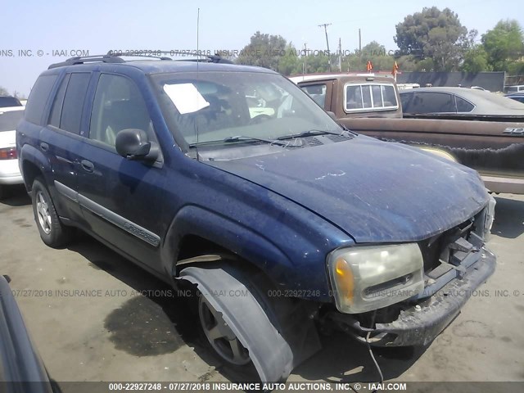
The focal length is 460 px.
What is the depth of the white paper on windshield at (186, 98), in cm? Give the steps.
Edge pixels: (163, 85), (209, 105)
Physical size ~ 34.6 cm
Size in pixels = sqrt((209 - 163)**2 + (105 - 85)**2) = 50 px
Depth = focal length * physical size / size in pixels = 460 * 34.6 / 50 = 318.3 cm
